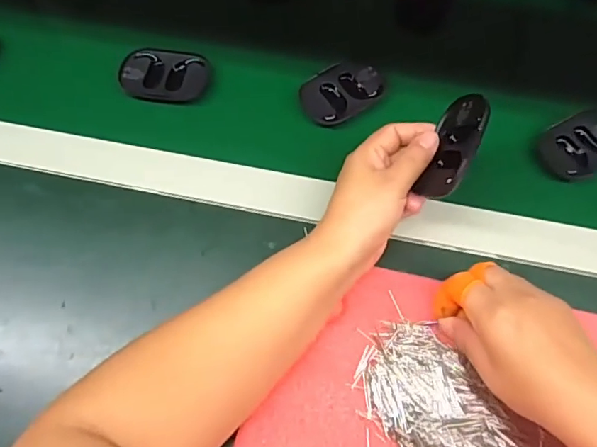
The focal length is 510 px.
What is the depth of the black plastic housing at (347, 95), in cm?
51.0
